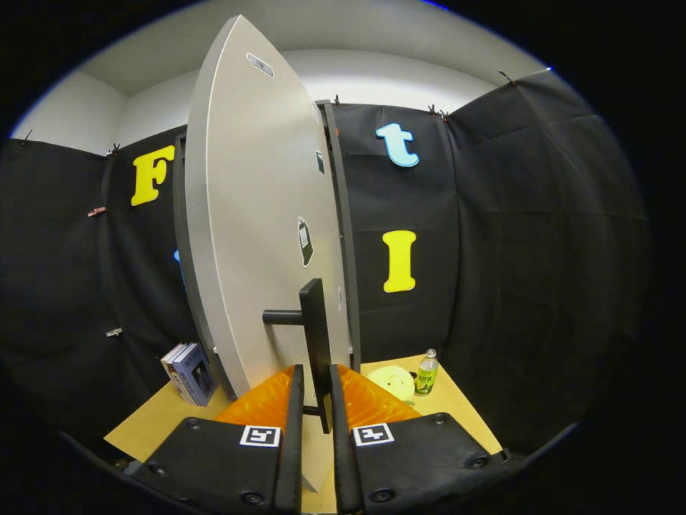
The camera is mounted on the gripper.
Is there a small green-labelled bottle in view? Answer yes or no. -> yes
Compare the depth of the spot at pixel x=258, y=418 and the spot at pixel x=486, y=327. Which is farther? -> the spot at pixel x=486, y=327
